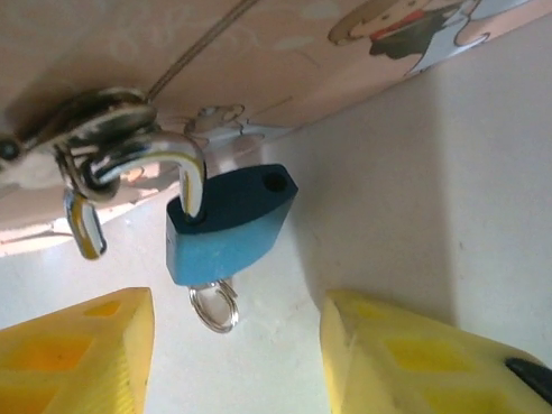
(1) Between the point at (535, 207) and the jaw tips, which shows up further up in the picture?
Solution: the point at (535, 207)
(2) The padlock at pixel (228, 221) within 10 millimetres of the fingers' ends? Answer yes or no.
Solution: no
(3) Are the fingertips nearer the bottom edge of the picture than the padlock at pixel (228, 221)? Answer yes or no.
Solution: yes
